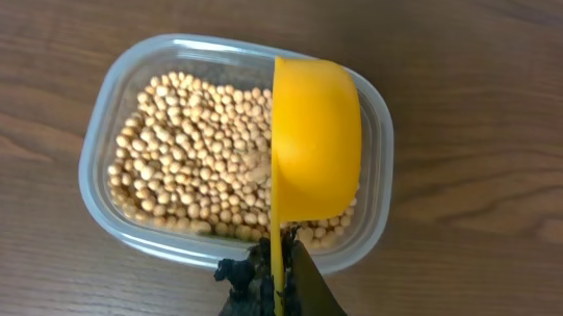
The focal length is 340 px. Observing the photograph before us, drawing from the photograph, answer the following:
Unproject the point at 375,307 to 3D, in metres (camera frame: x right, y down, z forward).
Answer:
(0.066, 0.105, 0.242)

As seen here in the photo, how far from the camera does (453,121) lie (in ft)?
0.928

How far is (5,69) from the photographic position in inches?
9.32

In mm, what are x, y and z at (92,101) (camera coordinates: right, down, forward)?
(-140, -42, 241)

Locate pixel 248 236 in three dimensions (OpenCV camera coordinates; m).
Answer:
(-0.019, 0.044, 0.188)

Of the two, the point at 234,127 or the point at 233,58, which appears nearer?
the point at 233,58

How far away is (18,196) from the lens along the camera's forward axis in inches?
8.70

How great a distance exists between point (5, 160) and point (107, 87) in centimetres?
11.9

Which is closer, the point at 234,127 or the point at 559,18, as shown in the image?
the point at 234,127

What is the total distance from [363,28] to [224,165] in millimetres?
178

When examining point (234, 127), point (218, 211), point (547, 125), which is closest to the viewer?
point (218, 211)

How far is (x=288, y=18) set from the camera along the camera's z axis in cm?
28.0

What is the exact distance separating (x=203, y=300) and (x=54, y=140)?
0.154m

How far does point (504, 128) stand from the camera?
0.947 ft

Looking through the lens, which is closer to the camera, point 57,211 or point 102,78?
point 57,211

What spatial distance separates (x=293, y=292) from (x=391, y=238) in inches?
7.97

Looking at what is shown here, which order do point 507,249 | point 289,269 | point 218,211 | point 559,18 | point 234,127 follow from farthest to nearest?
1. point 559,18
2. point 507,249
3. point 234,127
4. point 218,211
5. point 289,269

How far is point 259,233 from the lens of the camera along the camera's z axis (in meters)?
0.191

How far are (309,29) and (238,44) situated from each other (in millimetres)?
113

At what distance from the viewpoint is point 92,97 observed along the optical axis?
0.242 m

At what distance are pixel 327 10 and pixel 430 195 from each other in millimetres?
174

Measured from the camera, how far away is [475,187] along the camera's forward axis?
0.273 m

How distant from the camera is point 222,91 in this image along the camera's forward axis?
0.710ft
